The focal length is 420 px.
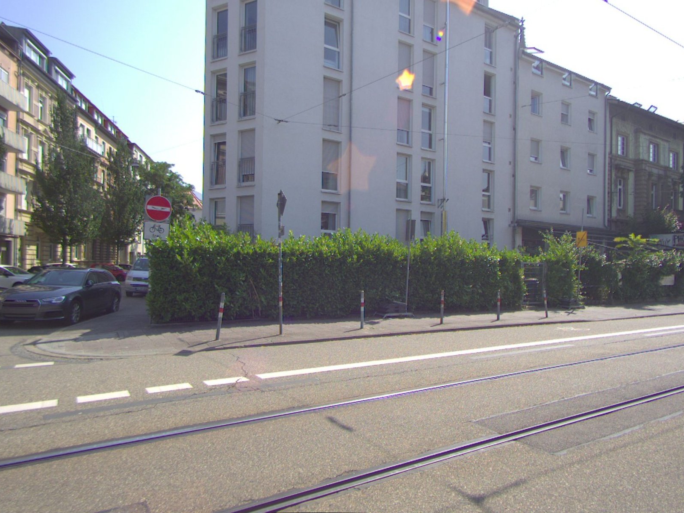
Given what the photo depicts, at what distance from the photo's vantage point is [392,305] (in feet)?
41.4

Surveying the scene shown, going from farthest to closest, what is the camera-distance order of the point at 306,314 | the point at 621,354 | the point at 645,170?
the point at 645,170
the point at 306,314
the point at 621,354

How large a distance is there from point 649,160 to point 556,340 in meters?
34.4

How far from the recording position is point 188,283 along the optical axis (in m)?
9.89

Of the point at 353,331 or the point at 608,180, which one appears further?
the point at 608,180

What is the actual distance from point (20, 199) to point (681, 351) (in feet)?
125

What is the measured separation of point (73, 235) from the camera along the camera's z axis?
27908mm

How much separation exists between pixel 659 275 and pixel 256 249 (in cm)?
2288

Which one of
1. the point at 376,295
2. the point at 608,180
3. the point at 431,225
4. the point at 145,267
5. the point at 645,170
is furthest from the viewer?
the point at 645,170

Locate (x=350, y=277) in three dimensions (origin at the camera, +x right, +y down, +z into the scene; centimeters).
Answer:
(23, 60, 1250)

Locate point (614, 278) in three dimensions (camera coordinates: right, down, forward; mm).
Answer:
(13074, 1047, 21023)

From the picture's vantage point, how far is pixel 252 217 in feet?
56.5

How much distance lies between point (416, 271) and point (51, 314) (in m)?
10.3

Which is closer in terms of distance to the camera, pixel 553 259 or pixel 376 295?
pixel 376 295

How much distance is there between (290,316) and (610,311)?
486 inches

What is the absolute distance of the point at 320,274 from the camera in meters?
11.9

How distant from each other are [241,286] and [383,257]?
4.64m

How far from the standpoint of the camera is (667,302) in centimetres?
2056

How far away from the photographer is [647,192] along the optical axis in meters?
34.8

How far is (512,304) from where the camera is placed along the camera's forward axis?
1664cm

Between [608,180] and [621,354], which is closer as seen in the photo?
[621,354]

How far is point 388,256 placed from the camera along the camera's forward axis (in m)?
13.1

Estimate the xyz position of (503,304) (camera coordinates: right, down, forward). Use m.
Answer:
(6.08, 1.76, 16.29)
